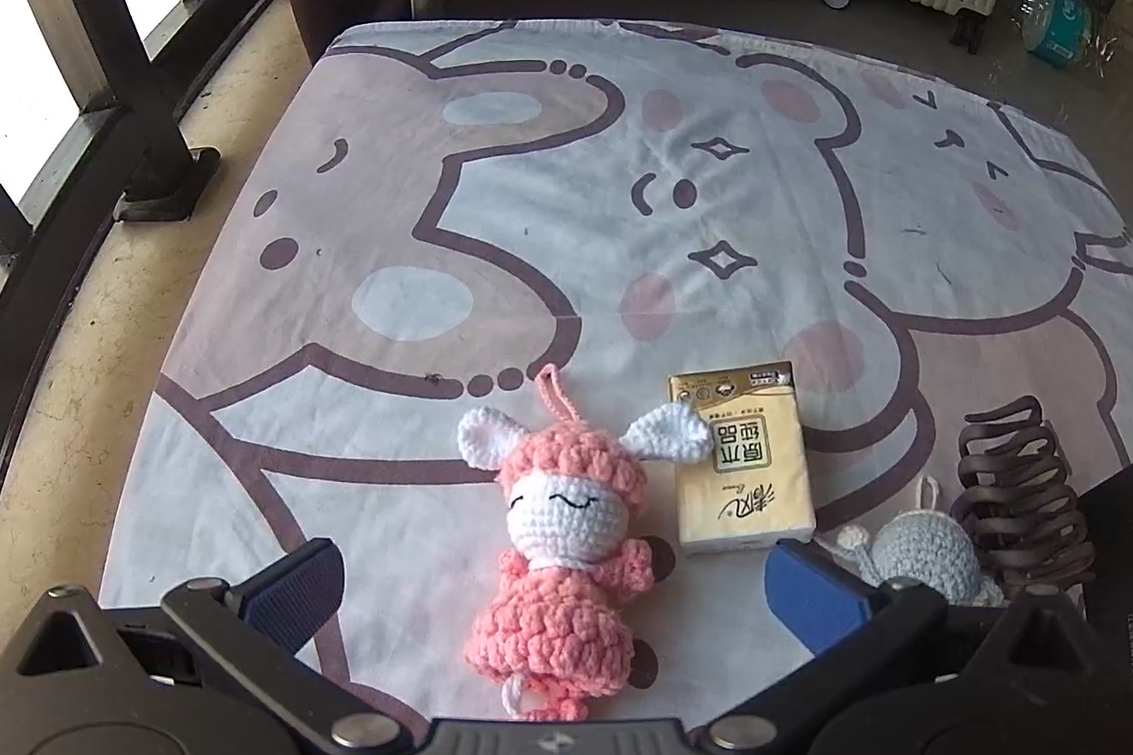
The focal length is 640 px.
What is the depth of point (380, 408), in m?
0.294
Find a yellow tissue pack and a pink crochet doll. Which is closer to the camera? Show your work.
Yellow tissue pack: pixel (741, 456), depth ≈ 24.8 cm
Pink crochet doll: pixel (556, 542), depth ≈ 22.3 cm
Comparison: 22.3 < 24.8
Closer: pink crochet doll
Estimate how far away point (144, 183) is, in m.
0.414
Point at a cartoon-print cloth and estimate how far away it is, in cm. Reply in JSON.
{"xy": [556, 182], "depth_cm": 36.6}
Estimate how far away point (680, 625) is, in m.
0.245
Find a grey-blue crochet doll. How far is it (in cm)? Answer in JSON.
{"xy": [924, 555], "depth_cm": 20.7}
